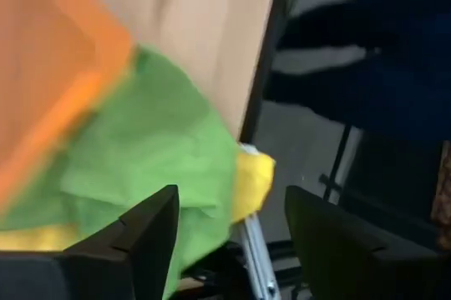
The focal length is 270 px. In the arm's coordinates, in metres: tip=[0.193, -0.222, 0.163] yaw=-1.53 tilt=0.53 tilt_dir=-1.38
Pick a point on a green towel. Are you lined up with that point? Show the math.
Green towel: at (154, 142)
Going straight down, the gripper lands at: (140, 136)
Gap right in the image ≈ 0.010 m
Gap up in the image ≈ -0.004 m
Image right, in the arm's axes = (cos(yaw), sin(yaw)) = (cos(-1.53), sin(-1.53)) = (0.041, -0.999)
Image up, in the arm's axes = (-sin(yaw), cos(yaw)) = (0.999, 0.041)
Move = gap right * image right + gap up * image up = 0.010 * (0.041, -0.999) + (-0.004) * (0.999, 0.041) = (-0.004, -0.010) m
New position = tip + move = (0.193, -0.222) + (-0.004, -0.010) = (0.189, -0.232) m
Distance to move = sqrt((-0.004)^2 + (-0.010)^2) = 0.011 m
Lined up (within 0.02 m)? 0.011 < 0.02, so yes
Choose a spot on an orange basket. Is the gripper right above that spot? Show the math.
Orange basket: at (37, 52)
Going straight down, the gripper lands at: (140, 136)
Gap right in the image ≈ -0.065 m
Gap up in the image ≈ 0.068 m
Image right, in the arm's axes = (cos(yaw), sin(yaw)) = (cos(-1.53), sin(-1.53)) = (0.041, -0.999)
Image up, in the arm's axes = (-sin(yaw), cos(yaw)) = (0.999, 0.041)
Move = gap right * image right + gap up * image up = -0.065 * (0.041, -0.999) + 0.068 * (0.999, 0.041) = (0.065, 0.068) m
New position = tip + move = (0.193, -0.222) + (0.065, 0.068) = (0.258, -0.154) m
Distance to move = sqrt(0.065^2 + 0.068^2) = 0.094 m
Lined up (within 0.02 m)? 0.094 >= 0.02, so no
